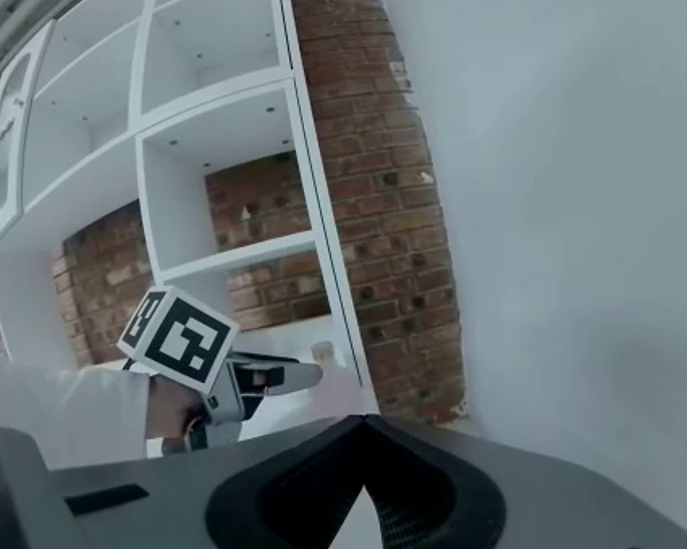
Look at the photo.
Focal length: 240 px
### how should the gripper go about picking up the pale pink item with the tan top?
Close gently around its body rather than pulling on the tan top, and keep it upright.

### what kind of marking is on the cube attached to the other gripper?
It has black-and-white square fiducial patterns on its faces.

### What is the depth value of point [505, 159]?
35.2 cm.

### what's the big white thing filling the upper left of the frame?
It's a white shelving unit with open compartments.

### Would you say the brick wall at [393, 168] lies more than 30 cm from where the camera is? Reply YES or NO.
YES

